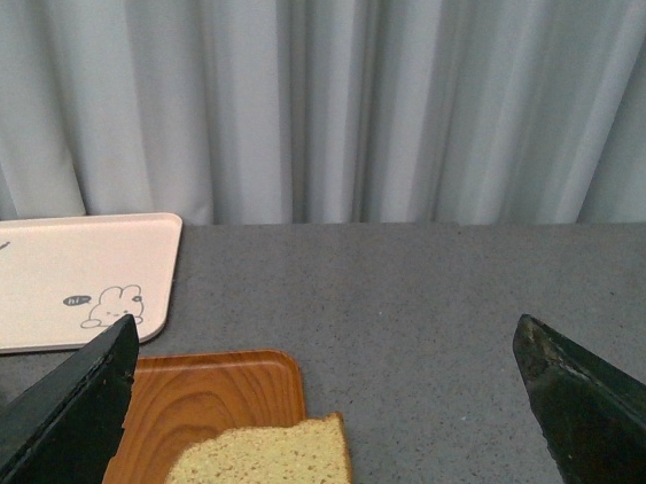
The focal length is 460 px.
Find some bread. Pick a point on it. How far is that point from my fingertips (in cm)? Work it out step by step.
Where the fingertips would meet: at (315, 326), depth: about 10.0 cm
Bread: at (303, 458), depth: about 34.5 cm
Forward = object depth - fingertip depth = 34.5 - 10.0 = 24.5 cm
Right of the fingertips: about 1.0 cm
Down from the fingertips: about 15.6 cm
Distance = sqrt(forward^2 + right^2 + down^2) = sqrt(24.5^2 + 1.0^2 + 15.6^2) = 29.1 cm
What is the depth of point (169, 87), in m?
0.597
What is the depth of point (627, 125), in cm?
65.0
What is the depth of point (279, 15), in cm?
55.9
